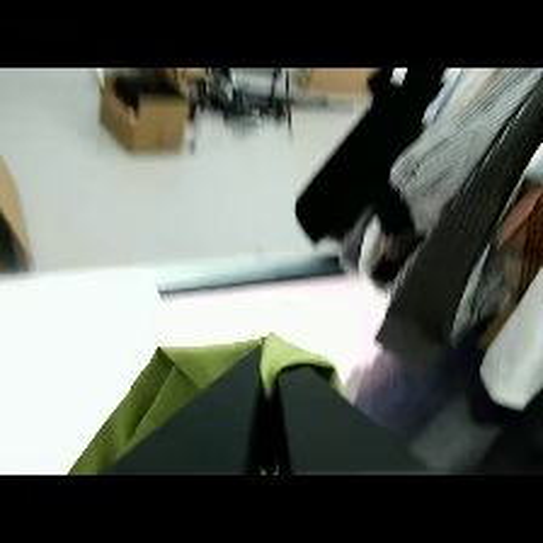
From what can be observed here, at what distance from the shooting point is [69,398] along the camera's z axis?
2.500 feet

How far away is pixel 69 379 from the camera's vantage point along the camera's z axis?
78.8 centimetres

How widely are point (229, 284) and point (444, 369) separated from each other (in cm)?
39.9

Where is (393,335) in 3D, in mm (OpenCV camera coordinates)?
(236, 92, 979)

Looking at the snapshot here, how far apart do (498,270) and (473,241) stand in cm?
6.7

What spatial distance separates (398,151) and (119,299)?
0.533 meters

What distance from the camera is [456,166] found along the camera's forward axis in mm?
884

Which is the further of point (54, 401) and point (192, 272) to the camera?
point (192, 272)

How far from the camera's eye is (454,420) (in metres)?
0.989

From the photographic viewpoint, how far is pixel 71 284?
0.945m

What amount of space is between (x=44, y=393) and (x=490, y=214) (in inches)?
26.50

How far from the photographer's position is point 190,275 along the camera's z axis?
104.9 centimetres

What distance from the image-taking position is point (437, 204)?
921mm

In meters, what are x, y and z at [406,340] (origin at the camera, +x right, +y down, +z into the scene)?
(0.254, 0.099, 0.968)

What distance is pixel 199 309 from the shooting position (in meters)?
0.981

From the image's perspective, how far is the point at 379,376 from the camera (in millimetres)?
1004

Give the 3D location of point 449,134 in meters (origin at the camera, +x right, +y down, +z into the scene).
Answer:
(0.297, -0.222, 0.881)

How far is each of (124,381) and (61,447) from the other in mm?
135

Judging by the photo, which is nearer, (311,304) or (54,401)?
(54,401)

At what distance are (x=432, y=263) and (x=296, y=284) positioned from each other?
287mm
